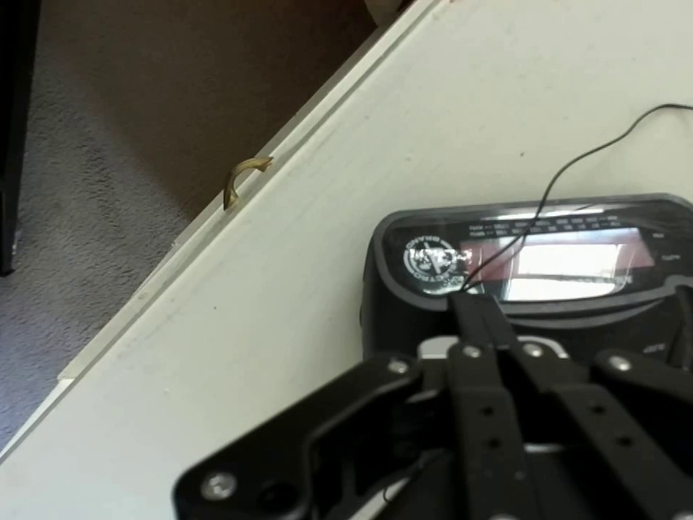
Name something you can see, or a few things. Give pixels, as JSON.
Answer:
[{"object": "light grey button", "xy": [435, 348]}]

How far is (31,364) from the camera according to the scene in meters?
0.933

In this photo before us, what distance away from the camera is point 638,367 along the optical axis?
0.114 meters

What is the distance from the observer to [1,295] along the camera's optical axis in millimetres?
890

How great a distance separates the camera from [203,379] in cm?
22.0

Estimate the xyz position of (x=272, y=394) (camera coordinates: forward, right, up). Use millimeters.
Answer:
(226, -31, -57)

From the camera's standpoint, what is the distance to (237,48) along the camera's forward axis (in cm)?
79.7

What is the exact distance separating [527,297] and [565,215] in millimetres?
38

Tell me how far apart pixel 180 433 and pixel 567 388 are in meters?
0.176

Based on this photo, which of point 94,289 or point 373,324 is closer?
point 373,324

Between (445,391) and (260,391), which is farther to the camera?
(260,391)

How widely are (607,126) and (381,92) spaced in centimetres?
9.2

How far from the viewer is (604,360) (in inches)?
4.67

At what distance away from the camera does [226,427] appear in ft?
0.750

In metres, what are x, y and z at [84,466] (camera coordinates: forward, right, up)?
(0.228, -0.109, -0.086)

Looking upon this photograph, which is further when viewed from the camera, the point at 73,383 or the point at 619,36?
the point at 73,383

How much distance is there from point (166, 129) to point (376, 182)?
2.315 feet

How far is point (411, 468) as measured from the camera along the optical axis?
121 mm
